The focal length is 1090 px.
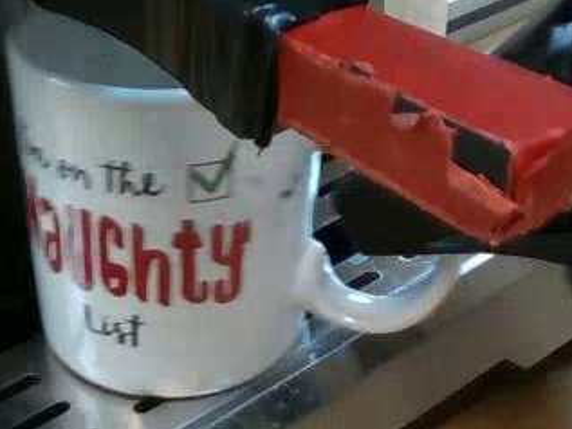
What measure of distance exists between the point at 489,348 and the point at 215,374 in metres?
0.11

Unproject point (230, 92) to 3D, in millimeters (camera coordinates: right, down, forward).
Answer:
(-9, -19, 178)

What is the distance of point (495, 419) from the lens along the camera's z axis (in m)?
0.38

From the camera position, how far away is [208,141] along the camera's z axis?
260 mm

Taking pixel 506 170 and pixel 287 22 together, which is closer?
pixel 506 170

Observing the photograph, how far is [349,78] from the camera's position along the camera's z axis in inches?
6.40

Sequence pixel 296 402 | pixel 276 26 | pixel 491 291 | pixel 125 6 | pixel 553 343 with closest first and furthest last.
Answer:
pixel 276 26 → pixel 125 6 → pixel 296 402 → pixel 491 291 → pixel 553 343

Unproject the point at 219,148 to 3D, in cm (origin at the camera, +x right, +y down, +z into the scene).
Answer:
(-1.6, -1.6, 26.2)

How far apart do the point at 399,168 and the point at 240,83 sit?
0.03m

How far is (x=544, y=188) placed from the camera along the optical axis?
15.0cm

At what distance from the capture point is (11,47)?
0.27 m

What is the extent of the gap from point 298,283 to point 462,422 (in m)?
0.11

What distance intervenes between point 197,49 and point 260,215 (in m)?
0.10

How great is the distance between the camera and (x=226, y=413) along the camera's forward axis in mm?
303

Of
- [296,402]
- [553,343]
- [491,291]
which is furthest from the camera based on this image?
[553,343]

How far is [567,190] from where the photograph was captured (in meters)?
0.15

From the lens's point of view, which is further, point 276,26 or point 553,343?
point 553,343

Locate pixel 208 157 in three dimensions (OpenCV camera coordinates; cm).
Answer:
(-1.8, -1.4, 26.2)

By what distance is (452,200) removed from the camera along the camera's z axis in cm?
15.4

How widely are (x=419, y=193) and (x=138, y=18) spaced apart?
65 millimetres

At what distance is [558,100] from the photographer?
155 millimetres

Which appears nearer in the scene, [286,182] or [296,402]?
[286,182]

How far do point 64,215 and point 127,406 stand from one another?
6.1 cm
